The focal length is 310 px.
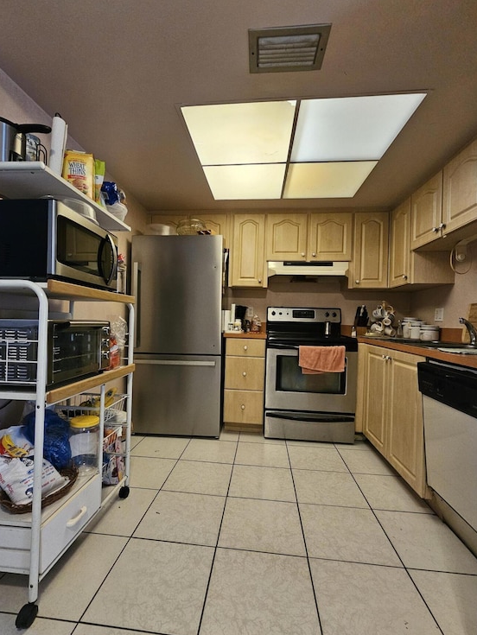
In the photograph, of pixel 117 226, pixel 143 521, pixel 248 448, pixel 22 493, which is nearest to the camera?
pixel 22 493

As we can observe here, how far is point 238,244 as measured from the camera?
300 cm

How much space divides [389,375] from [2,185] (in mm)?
2300

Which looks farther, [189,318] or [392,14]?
[189,318]

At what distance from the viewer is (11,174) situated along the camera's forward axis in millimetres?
1129

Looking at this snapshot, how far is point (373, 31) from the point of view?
47.0 inches

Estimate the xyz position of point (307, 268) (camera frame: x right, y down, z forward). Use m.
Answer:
(0.64, -0.46, 2.94)

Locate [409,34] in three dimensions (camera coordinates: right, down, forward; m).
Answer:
(0.64, -1.06, 1.21)

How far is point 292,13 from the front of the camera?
1.12 meters

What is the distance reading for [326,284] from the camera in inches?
125

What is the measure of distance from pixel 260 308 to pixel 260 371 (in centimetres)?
82

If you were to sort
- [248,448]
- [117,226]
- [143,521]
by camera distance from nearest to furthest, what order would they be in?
[143,521]
[117,226]
[248,448]

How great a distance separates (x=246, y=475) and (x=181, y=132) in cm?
207

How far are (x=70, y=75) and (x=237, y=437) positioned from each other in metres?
2.51

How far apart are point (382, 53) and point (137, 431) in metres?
2.78

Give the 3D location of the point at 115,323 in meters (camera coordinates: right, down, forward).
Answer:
(-0.74, 0.04, 1.82)

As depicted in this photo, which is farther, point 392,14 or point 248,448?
point 248,448

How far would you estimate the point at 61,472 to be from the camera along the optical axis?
1.23m

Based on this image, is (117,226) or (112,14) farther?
(117,226)

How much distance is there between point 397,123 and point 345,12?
767 millimetres

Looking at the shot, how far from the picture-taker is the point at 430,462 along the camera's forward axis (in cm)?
152

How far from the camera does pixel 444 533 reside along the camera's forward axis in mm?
1425

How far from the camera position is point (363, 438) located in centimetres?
261
